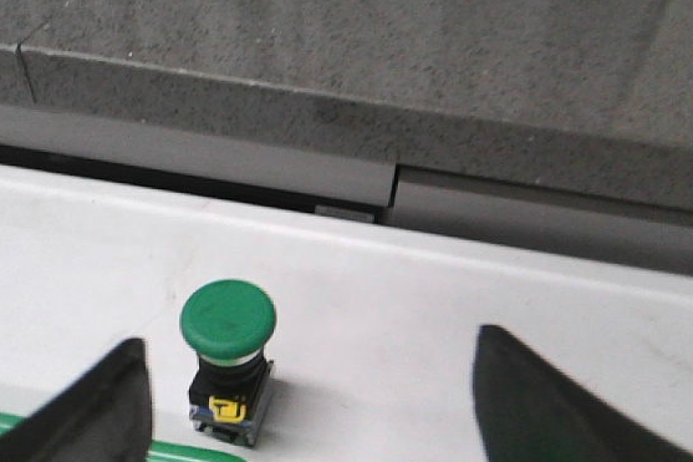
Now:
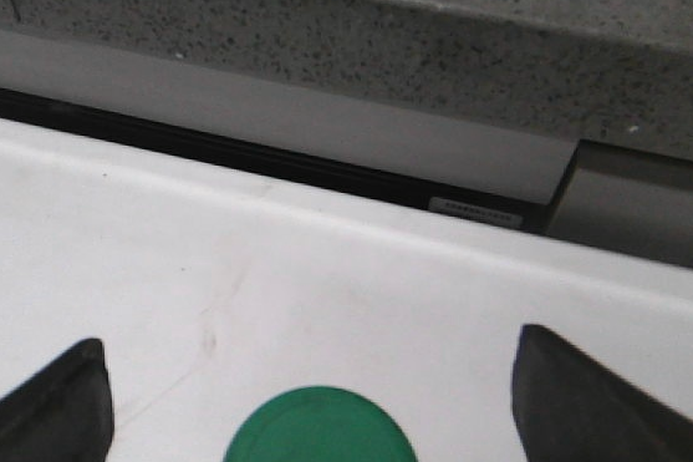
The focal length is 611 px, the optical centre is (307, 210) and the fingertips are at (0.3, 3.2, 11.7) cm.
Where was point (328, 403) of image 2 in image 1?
[231, 285]
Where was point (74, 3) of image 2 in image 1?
[73, 91]
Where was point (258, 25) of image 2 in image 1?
[192, 102]
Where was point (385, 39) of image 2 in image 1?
[267, 108]
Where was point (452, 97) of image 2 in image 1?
[311, 140]
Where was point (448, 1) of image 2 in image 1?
[302, 87]
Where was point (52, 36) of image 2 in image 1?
[57, 111]
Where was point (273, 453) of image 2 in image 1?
[205, 304]
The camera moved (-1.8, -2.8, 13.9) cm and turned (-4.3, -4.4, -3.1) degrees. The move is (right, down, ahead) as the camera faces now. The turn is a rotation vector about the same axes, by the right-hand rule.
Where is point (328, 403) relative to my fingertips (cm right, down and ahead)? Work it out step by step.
In image 1: (231, 285)
Lens distortion: small
Without the rotation = (231, 285) rotated by (4.3, 4.4, 3.1) degrees = (276, 236)
Disparity in y = 236 - 403 = -167 px
Pixels from centre = 236 - 210 = 26 px
Depth = (focal length * move down - pixels from centre * move ahead) / disparity = (611 * (-2.8) - 26 * 13.9) / (-167) = (-1710.8 - 361.4) / (-167) = -2072.2 / (-167) = 12.4 cm
Right of the camera = (x - centre x) * depth / focal length = (328 - 307) * 12.4 / 611 = 0.4 cm
Down from the camera = (y - centre y) * depth / focal length = (403 - 210) * 12.4 / 611 = 3.9 cm
Offset = (right, down, depth) - fingertips = (0.4, 3.9, 12.4) - (0.3, 3.2, 11.7) = (0.1, 0.7, 0.7) cm
Between the fingers? yes
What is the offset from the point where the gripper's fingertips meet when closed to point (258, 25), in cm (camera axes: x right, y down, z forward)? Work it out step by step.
In image 1: (192, 102)
Lens distortion: small, but there's too little parallax to triangulate reliably
Estimated depth ≈ 21.7 cm
Right of the camera = (x - centre x) * depth / focal length = (258 - 307) * 21.7 / 611 = -1.7 cm
Down from the camera = (y - centre y) * depth / focal length = (25 - 210) * 21.7 / 611 = -6.6 cm
Offset = (right, down, depth) - fingertips = (-1.7, -6.6, 21.7) - (0.3, 3.2, 11.7) = (-2.0, -9.8, 10.0) cm
Between the fingers? no
